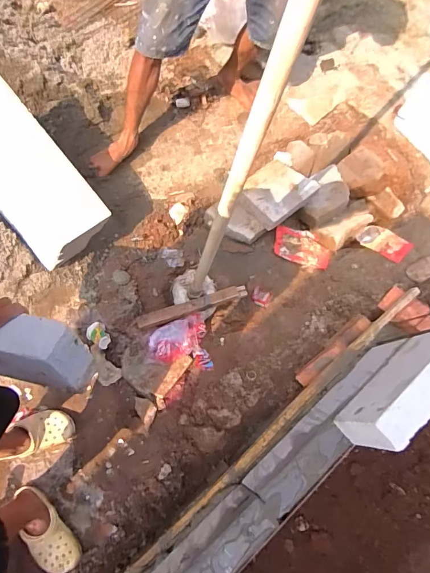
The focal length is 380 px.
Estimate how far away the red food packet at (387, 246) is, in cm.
157.2
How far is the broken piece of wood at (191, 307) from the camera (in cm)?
126.5
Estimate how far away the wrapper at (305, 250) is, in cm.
153.0
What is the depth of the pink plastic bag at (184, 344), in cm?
129.1
